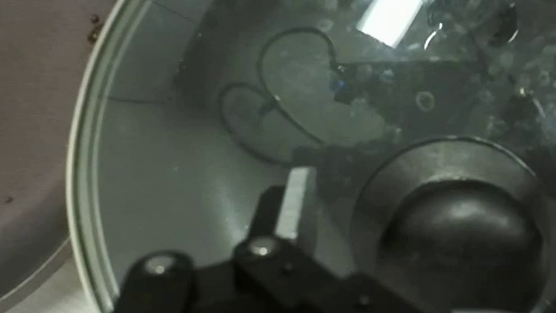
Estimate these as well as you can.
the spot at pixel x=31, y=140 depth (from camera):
32 cm
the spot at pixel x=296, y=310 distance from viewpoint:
10 cm
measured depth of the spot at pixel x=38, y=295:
35 cm
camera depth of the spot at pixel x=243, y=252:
12 cm
